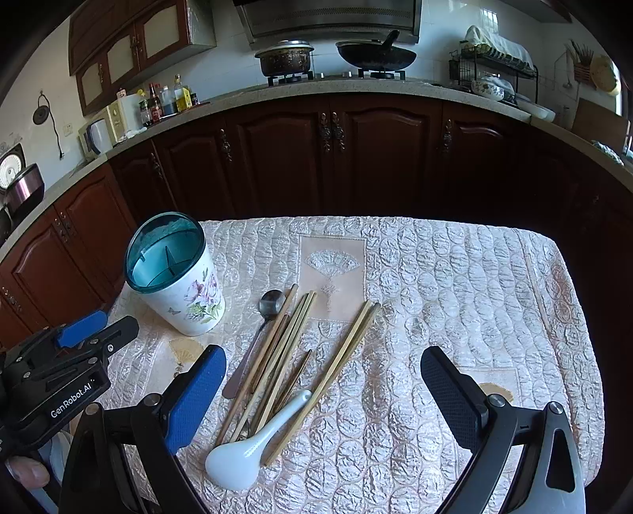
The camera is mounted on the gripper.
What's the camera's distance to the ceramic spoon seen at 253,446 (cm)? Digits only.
20.2
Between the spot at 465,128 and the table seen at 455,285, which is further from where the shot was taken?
spot at 465,128
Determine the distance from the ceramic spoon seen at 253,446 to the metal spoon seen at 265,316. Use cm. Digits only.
17.2
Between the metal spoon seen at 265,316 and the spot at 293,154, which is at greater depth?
spot at 293,154
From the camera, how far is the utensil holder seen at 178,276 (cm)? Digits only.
23.7
